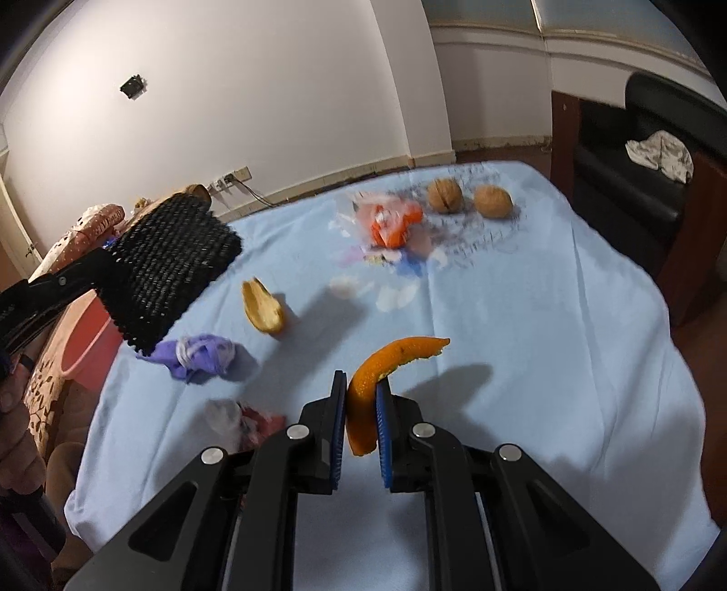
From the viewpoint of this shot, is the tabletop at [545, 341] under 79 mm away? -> no
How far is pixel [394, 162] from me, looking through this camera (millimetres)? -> 1572
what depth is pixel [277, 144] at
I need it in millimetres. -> 1416
